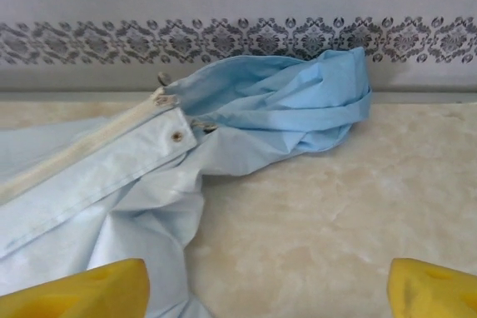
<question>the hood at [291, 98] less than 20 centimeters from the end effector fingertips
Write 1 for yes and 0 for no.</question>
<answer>0</answer>
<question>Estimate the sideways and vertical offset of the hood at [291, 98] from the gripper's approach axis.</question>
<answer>right 2.9 centimeters, down 3.6 centimeters</answer>
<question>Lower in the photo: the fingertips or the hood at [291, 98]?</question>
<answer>the fingertips</answer>
